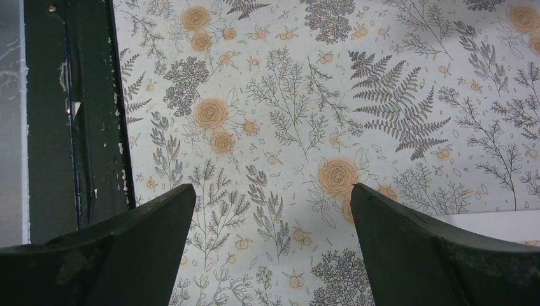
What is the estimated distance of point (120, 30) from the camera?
1.269ft

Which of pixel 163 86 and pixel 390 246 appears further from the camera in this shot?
pixel 163 86

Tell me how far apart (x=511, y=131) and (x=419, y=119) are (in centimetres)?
10.1

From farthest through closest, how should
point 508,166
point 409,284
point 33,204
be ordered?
point 33,204 > point 508,166 > point 409,284

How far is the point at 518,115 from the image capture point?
315mm

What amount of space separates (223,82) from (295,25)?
0.408 feet

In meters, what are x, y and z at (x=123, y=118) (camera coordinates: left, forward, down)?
(0.192, 0.352, -0.049)

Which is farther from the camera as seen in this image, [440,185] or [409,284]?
[440,185]

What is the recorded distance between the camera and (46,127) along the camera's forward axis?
1.154ft

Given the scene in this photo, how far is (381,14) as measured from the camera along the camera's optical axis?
362 mm

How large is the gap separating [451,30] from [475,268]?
0.391 metres

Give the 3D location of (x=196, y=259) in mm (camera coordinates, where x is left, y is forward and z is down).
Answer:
(84, 301, 114)

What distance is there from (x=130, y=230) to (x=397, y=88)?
1.095ft

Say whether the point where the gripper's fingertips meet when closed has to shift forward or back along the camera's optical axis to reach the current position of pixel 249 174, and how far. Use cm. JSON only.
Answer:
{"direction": "forward", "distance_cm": 17.2}

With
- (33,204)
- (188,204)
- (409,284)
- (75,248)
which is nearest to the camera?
(75,248)

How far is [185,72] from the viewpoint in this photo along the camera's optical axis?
1.187ft

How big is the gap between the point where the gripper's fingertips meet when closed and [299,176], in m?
0.170

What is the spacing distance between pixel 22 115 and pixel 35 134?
0.124 ft

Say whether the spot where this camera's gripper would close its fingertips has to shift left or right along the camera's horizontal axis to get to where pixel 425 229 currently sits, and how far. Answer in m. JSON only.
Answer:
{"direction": "right", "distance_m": 0.048}

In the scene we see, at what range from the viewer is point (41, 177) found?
0.335 meters

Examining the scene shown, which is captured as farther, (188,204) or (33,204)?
(33,204)

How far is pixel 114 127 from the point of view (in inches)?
13.72

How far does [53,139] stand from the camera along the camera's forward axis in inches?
13.65

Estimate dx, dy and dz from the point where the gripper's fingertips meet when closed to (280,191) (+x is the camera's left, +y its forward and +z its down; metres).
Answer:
(-0.010, 0.164, 0.022)

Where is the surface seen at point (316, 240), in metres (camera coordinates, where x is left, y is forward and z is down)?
(-0.048, 0.297, 0.090)

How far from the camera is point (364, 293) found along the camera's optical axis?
0.921ft

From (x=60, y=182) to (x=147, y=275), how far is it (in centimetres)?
31.7
